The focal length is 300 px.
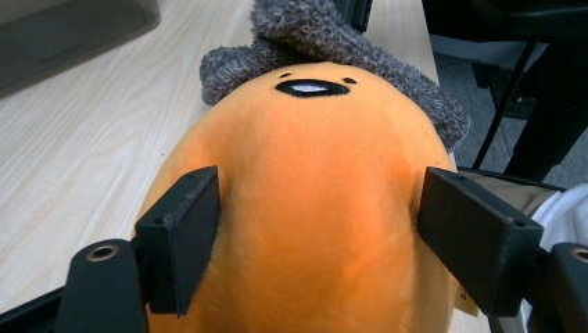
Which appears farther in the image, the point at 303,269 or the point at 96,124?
the point at 96,124

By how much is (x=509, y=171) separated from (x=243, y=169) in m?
0.532

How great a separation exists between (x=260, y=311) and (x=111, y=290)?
0.036m

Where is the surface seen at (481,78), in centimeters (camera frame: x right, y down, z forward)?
(79.4, -37.4, 126.3)

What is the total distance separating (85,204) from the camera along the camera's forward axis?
19.0 cm

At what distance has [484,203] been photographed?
0.068 m

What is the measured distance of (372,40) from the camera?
297 millimetres

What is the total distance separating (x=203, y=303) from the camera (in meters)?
0.080

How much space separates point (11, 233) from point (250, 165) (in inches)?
7.41

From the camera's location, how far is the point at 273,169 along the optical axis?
7.8cm

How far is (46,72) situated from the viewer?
10.31 inches

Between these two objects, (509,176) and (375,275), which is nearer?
(375,275)

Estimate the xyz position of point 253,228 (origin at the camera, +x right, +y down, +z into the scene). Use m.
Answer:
(-0.010, 0.015, 0.076)

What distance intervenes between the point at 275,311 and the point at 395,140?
0.056 metres

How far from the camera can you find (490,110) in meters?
1.155

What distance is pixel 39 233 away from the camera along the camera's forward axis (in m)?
0.178

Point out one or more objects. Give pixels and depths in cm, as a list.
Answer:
- orange plush (305,208): 7.5 cm

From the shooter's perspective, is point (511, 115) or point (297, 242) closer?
point (297, 242)
